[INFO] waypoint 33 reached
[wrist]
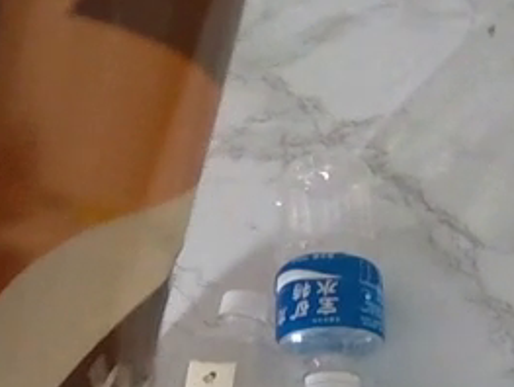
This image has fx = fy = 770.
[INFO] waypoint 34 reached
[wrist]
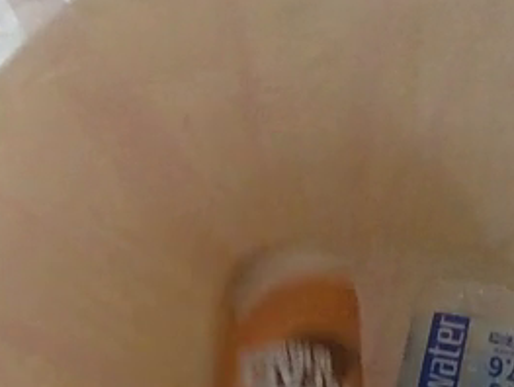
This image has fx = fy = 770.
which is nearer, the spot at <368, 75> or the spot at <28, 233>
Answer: spot at <28, 233>
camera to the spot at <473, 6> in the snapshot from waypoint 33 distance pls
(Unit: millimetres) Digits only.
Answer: 577
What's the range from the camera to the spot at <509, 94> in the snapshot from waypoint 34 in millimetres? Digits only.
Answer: 303
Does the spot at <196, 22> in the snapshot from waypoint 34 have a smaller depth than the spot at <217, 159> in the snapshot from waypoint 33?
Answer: yes
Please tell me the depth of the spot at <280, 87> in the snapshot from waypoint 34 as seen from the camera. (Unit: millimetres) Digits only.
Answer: 321
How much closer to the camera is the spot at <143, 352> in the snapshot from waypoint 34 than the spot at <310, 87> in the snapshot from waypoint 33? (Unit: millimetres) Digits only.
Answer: 252
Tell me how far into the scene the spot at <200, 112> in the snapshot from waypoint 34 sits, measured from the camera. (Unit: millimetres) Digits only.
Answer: 315
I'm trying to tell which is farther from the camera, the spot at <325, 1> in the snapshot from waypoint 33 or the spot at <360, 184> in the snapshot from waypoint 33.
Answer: spot at <325, 1> in the snapshot from waypoint 33
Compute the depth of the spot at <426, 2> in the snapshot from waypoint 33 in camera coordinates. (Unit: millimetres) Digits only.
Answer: 598
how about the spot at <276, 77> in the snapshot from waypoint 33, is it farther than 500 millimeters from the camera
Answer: yes
